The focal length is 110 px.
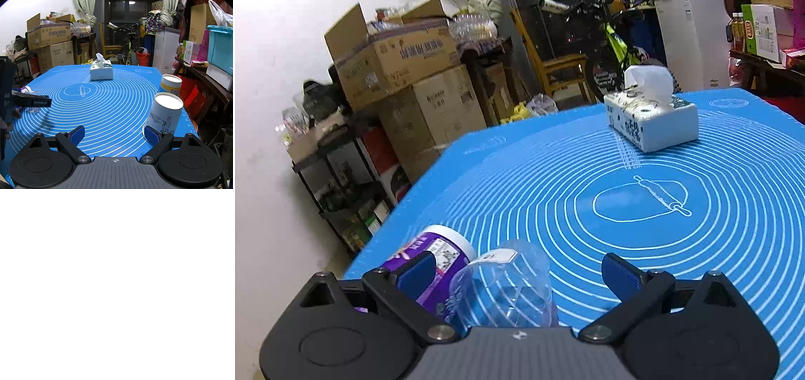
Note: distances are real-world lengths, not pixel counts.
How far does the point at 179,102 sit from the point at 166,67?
1371 millimetres

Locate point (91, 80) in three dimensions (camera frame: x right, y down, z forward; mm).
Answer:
(-98, -89, 421)

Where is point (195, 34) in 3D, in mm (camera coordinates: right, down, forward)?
(711, -605, 626)

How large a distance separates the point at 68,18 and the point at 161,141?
4.827 feet

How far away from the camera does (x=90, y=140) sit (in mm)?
189

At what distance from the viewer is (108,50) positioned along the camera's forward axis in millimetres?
1980

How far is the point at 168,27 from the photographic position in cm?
99.7

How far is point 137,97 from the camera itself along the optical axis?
0.315 meters

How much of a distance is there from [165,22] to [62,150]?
6.485 feet

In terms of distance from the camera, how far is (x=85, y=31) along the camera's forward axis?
4.385 feet

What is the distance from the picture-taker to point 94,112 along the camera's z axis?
0.845ft

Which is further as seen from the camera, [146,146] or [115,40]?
[115,40]

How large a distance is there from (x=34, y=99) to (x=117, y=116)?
17.9cm

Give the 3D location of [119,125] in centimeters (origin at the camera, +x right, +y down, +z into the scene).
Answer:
(0.7, 4.9, 22.1)

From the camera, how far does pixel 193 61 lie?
2.100ft

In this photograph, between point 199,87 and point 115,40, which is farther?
point 115,40

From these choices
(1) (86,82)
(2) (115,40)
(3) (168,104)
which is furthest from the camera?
(2) (115,40)

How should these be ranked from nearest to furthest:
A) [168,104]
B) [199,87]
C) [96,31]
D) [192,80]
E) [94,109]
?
[168,104] < [94,109] < [199,87] < [192,80] < [96,31]

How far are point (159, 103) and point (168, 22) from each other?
188.6cm

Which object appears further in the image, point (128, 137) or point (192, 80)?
point (192, 80)

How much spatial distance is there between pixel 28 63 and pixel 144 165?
4.324ft

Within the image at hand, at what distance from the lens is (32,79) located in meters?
0.960

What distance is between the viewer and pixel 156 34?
147.1 centimetres
